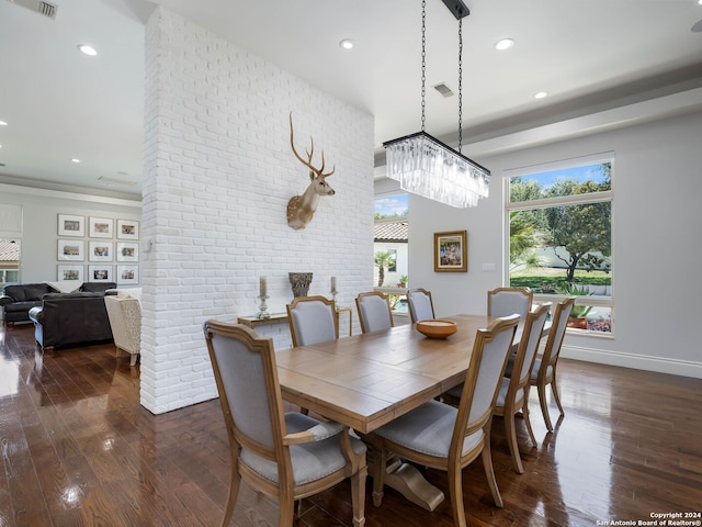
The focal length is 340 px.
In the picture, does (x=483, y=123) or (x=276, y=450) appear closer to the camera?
(x=276, y=450)

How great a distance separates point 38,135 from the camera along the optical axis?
5.35 metres

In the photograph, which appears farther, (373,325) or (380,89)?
(380,89)

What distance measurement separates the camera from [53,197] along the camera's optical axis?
316 inches

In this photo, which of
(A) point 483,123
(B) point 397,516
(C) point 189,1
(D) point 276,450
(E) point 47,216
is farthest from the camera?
(E) point 47,216

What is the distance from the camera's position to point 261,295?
11.2 ft

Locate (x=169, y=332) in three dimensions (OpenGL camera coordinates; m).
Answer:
(-1.51, -0.57, -2.85)

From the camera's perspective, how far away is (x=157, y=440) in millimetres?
2334

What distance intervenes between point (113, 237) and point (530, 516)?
33.8ft

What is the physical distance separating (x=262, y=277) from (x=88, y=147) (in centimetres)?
487

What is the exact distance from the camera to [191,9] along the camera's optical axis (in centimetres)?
284

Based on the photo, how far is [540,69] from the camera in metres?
3.64

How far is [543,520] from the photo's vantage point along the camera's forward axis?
5.29 ft

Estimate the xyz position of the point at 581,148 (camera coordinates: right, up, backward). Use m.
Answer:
(3.03, 1.50, -4.50)

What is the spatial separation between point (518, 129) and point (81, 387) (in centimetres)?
614

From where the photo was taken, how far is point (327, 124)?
4230mm

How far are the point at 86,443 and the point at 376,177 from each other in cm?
558

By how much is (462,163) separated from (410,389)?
211cm

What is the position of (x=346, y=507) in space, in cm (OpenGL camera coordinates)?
(-2, -121, -170)

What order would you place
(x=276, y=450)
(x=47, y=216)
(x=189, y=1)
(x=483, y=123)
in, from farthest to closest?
(x=47, y=216) → (x=483, y=123) → (x=189, y=1) → (x=276, y=450)

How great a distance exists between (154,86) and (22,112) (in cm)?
326

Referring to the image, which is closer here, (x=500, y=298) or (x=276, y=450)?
(x=276, y=450)

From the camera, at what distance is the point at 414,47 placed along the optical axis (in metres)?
3.29
